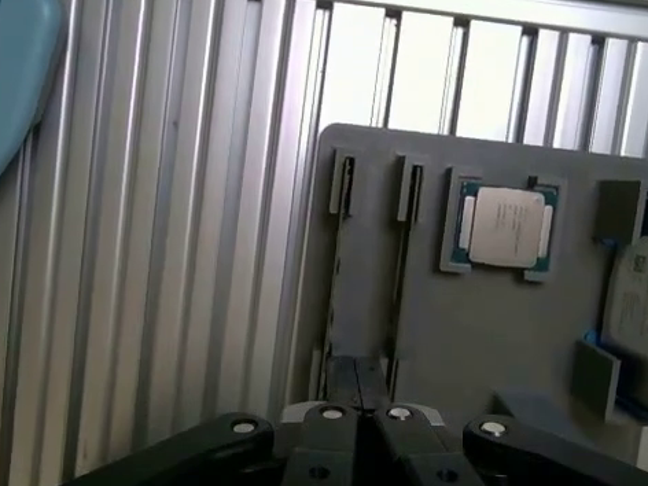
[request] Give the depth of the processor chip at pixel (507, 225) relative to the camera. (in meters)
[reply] 0.30 m
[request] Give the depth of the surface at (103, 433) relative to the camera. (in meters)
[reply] 0.32 m
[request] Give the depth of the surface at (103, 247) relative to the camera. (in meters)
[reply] 0.31 m
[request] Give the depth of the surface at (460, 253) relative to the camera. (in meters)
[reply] 0.30 m
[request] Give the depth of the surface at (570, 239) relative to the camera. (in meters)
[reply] 0.31 m
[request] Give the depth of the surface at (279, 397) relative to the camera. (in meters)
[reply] 0.32 m
